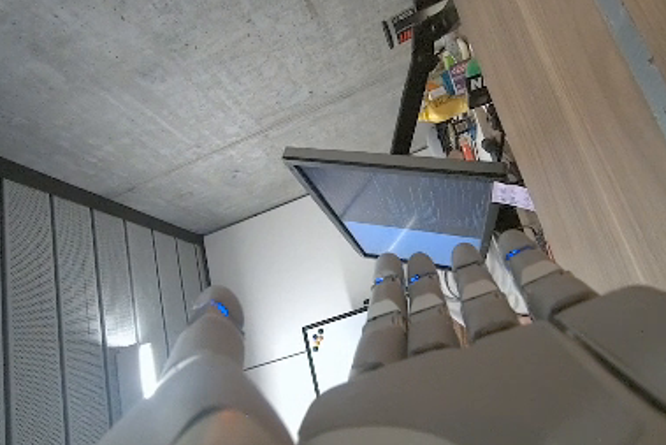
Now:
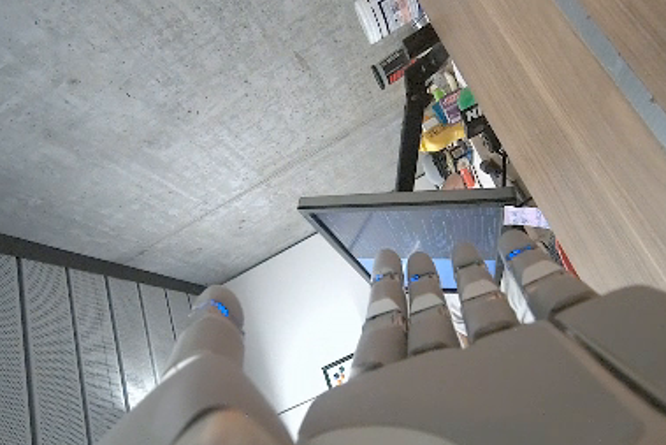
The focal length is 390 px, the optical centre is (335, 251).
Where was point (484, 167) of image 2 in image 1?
[485, 146]
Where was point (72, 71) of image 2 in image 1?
out of view
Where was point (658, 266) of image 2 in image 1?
[629, 248]
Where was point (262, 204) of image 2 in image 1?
[258, 156]
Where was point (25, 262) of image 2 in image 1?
[7, 183]
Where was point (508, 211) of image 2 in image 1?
[497, 188]
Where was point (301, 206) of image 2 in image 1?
[286, 156]
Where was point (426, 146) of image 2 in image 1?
[429, 116]
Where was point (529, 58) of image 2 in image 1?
[533, 13]
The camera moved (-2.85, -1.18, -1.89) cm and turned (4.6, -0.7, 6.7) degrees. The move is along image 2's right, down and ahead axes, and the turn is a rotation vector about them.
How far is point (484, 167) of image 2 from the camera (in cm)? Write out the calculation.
In image 1: (485, 146)
Lens distortion: small, but non-square pixels can throw off triangulation
Depth ≈ 126.4 cm
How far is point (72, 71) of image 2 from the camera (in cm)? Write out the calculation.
In image 1: out of view, so can't triangulate
Depth ≈ 105.5 cm
